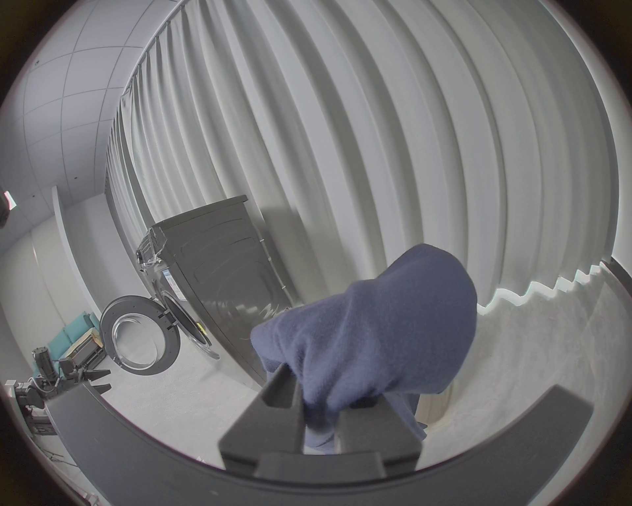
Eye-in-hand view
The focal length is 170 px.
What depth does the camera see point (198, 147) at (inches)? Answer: 33.4in
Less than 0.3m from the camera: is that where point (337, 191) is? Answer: No
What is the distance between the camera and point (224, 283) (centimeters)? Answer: 54.6cm
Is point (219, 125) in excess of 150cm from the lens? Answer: No
